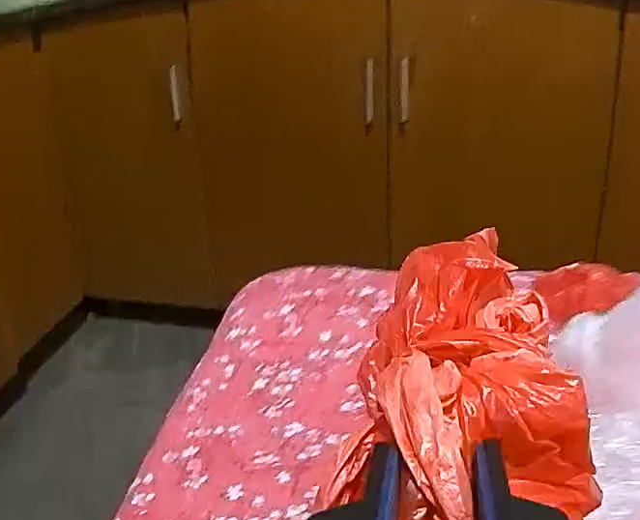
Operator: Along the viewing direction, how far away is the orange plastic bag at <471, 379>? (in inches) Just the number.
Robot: 4.9
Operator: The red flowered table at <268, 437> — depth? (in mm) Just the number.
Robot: 323
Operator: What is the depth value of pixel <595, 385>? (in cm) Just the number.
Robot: 23.7
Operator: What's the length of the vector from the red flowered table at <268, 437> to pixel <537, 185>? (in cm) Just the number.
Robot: 79.1
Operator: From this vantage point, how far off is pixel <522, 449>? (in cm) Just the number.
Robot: 11.6
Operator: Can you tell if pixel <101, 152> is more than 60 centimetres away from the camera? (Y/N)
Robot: Y
